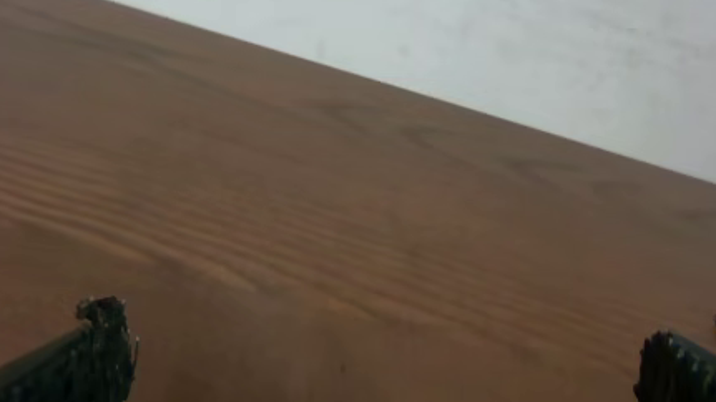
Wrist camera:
distance from camera to the point at <230, 351> - 0.284 meters
the point at <62, 178>-the point at <311, 359> closer to camera - the point at <311, 359>
the point at <479, 29> z distance from camera - 0.565 meters
